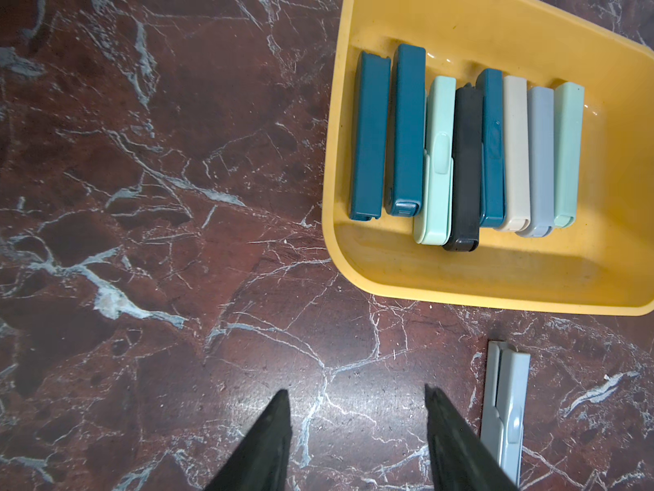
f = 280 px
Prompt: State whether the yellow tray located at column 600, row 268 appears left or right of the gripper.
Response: right

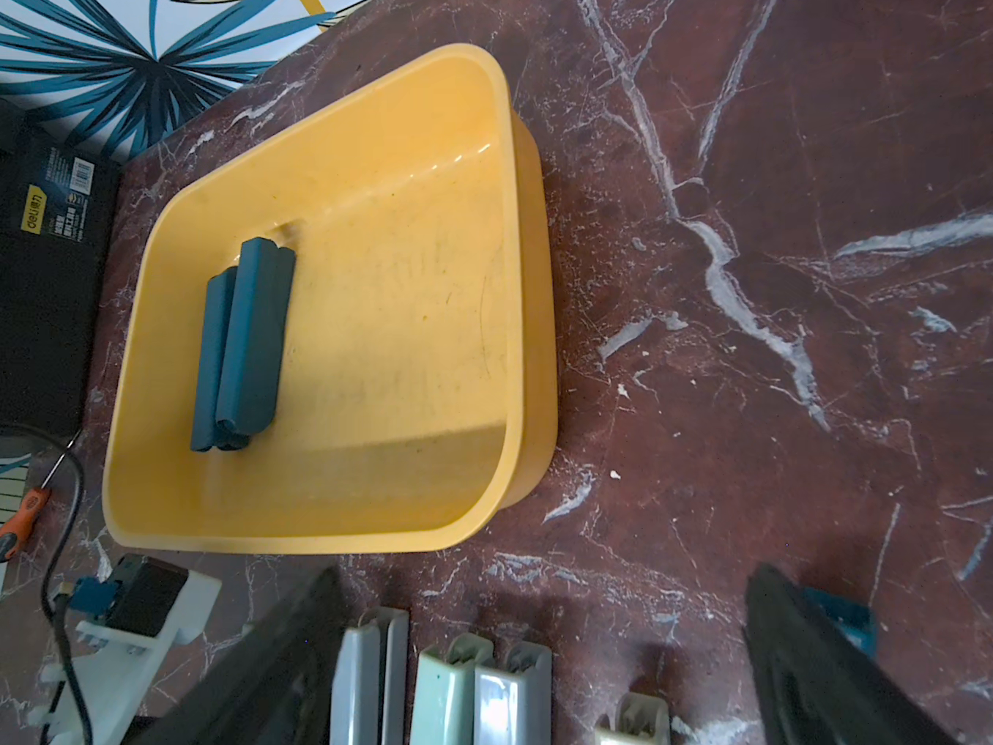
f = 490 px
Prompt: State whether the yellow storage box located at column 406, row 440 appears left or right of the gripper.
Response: left

